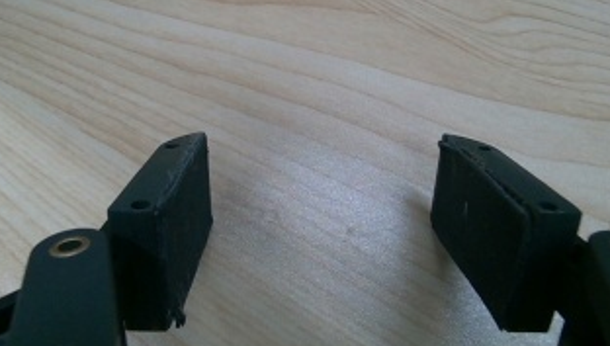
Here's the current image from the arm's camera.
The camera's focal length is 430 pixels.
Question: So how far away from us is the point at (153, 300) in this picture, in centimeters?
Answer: 6.5 cm

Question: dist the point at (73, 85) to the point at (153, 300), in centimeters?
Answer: 8.7 cm

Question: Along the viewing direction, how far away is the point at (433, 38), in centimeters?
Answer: 13.6 cm

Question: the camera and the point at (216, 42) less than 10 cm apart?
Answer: no

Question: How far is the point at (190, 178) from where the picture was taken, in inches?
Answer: 3.0 in

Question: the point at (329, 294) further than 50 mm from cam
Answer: yes

